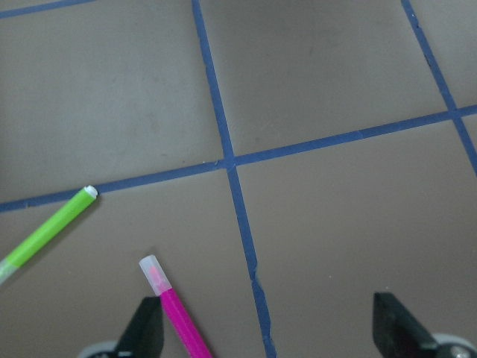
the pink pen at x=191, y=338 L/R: Left
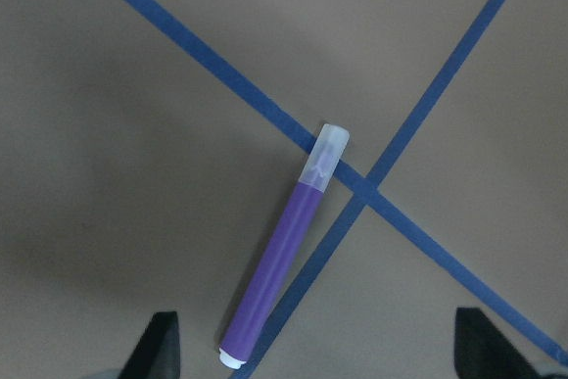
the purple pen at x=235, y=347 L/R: Left
